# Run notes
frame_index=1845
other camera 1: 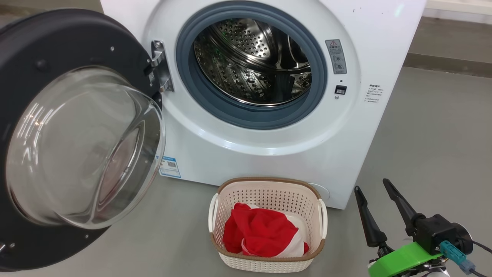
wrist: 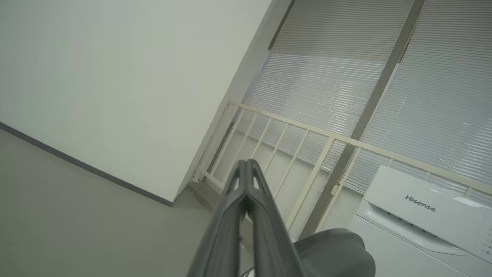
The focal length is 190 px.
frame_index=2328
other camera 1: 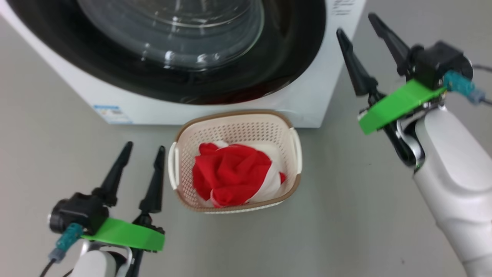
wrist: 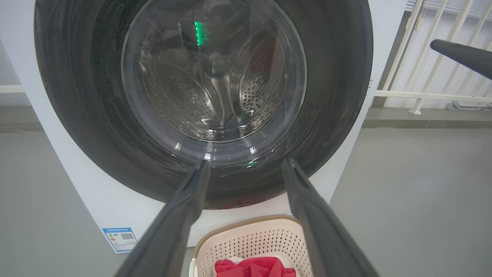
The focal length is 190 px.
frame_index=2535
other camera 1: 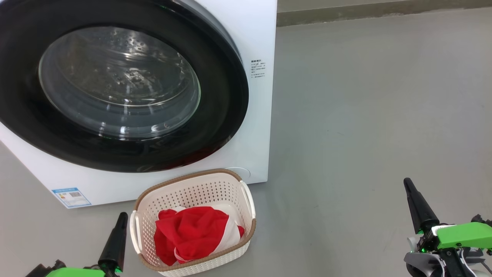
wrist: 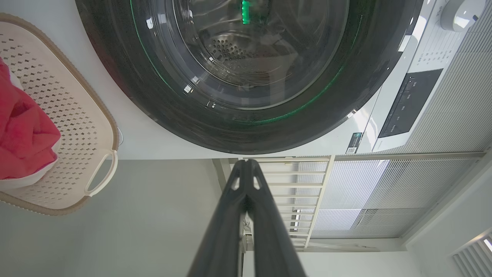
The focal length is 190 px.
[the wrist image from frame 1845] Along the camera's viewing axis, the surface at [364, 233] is 42.6 cm out.
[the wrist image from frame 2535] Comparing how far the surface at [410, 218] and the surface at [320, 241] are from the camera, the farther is the surface at [320, 241].
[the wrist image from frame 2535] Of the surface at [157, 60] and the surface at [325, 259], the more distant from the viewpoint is the surface at [325, 259].
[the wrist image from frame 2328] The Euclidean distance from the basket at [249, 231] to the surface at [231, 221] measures 5.3 cm.
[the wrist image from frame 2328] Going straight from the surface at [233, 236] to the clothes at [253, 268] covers 8.6 cm.
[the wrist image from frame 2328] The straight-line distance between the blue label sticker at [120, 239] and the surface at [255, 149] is 41.3 cm.
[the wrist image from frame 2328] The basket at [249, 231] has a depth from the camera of 48.2 cm.
